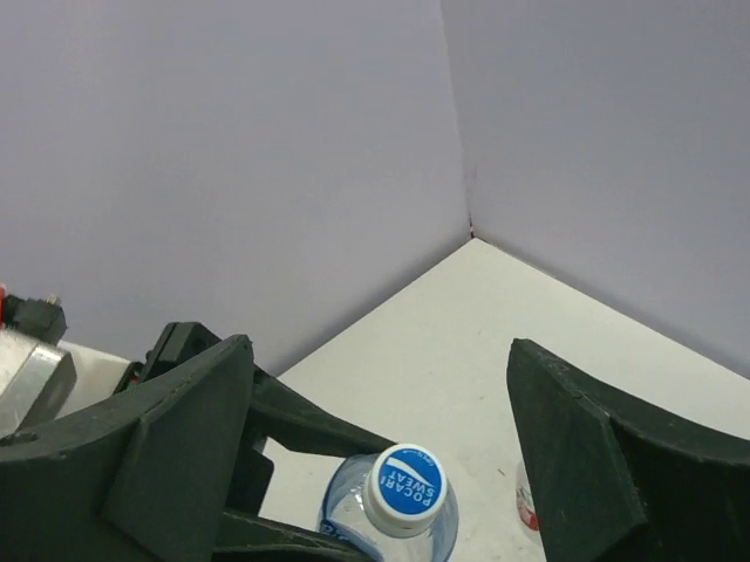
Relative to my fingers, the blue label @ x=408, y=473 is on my right.
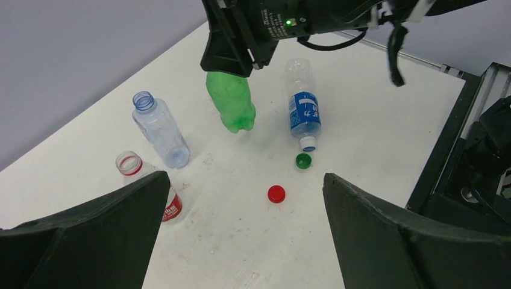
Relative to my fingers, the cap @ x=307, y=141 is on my right.
